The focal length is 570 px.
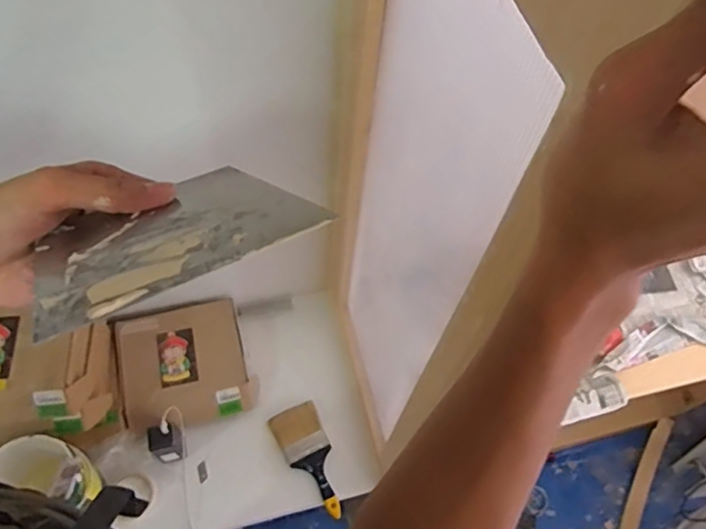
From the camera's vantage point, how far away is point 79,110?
851 millimetres

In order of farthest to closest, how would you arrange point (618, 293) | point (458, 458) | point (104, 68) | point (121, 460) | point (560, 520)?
point (560, 520), point (121, 460), point (104, 68), point (458, 458), point (618, 293)

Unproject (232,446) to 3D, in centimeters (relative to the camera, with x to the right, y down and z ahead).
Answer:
(-27.2, 41.0, 129.0)

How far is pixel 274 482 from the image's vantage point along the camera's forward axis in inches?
50.03

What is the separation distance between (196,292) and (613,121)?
128.5 cm

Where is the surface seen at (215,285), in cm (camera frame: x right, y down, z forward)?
(-33.2, 5.1, 137.8)

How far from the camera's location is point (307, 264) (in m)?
1.438

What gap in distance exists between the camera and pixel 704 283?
1.529 meters

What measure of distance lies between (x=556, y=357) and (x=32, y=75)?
81.0cm

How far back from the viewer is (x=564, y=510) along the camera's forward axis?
2.004 meters

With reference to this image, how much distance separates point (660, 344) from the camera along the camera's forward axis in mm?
1422

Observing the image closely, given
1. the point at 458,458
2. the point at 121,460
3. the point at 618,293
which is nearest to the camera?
the point at 618,293

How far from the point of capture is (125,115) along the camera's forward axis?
2.938ft

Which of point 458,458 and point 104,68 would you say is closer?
point 458,458

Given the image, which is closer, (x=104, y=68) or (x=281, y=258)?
(x=104, y=68)

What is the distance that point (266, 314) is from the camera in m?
1.459

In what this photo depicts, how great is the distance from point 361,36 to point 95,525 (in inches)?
25.94

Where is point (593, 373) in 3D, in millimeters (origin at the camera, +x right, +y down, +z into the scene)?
(568, 258, 1329)

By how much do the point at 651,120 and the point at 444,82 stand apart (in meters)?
0.628

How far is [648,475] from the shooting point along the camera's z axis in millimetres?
2131

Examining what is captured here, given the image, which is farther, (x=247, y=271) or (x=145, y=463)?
(x=247, y=271)

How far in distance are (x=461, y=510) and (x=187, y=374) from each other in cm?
113.5

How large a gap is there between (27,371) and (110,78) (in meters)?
0.569
